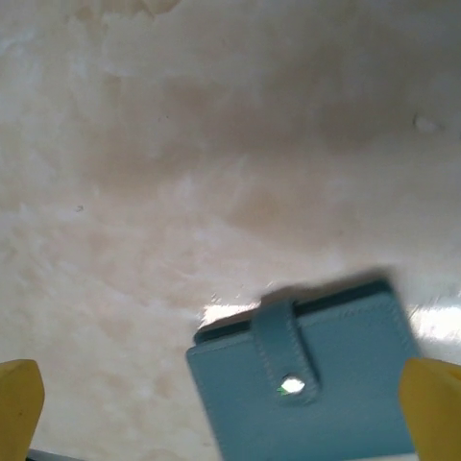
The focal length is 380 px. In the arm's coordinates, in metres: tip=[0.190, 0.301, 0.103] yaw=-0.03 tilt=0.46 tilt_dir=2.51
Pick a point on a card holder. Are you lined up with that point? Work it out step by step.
Card holder: at (315, 384)
Where the gripper would land: (294, 272)
Offset right in the image ≈ 0.014 m
Offset up in the image ≈ -0.046 m
Image right, in the arm's axes = (cos(yaw), sin(yaw)) = (cos(-0.03), sin(-0.03)) = (1.000, -0.030)
Image up, in the arm's axes = (-sin(yaw), cos(yaw)) = (0.030, 1.000)
Move = offset right × image right + offset up × image up = 0.014 × (1.000, -0.030) + (-0.046) × (0.030, 1.000) = (0.013, -0.046) m
Goal = tip + move = (0.190, 0.301) + (0.013, -0.046) = (0.203, 0.255) m
Length of the move = √(0.013² + (-0.046)²) = 0.048 m
Lined up (within 0.02 m)? 0.048 ≥ 0.02, so no
